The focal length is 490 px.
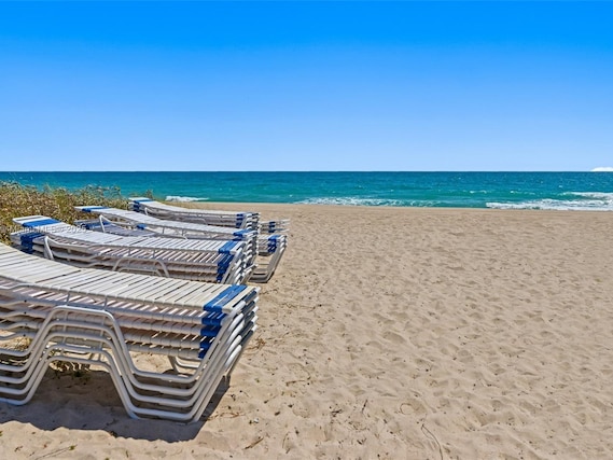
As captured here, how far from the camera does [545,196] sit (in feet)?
106

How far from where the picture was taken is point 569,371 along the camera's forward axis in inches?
150

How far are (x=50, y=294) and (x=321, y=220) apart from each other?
34.8ft

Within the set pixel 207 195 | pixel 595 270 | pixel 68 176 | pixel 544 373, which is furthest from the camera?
pixel 68 176

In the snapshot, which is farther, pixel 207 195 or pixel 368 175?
pixel 368 175

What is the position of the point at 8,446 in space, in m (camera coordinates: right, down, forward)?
(-1.53, 1.11, 2.44)

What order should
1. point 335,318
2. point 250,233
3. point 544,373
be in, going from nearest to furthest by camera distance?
point 544,373 < point 335,318 < point 250,233

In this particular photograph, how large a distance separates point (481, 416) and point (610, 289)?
4148mm

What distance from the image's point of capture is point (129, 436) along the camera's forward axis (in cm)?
261

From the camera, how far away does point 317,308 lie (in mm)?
5091

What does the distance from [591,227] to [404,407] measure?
1122 cm

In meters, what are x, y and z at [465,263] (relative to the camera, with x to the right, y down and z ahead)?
(2.43, 0.51, 7.47)

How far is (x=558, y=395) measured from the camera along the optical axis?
341 centimetres

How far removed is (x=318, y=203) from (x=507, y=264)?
20.5m

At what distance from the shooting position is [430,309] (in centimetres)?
514

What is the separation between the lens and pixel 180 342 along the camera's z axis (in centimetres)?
269

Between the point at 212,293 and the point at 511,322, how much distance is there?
3.20 m

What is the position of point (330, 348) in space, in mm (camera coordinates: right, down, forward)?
(196, 988, 4050)

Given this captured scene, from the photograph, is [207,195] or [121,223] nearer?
[121,223]

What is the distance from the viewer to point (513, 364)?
388 cm

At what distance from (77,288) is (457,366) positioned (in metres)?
2.80

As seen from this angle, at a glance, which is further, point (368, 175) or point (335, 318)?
point (368, 175)

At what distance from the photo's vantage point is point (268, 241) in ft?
20.0
